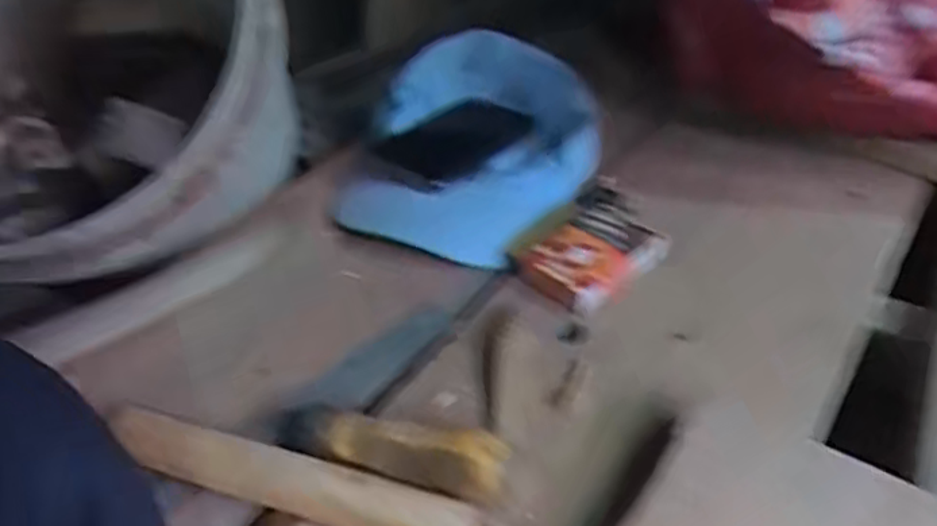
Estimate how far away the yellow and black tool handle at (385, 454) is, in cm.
39.8
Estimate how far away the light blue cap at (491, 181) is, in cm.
59.4
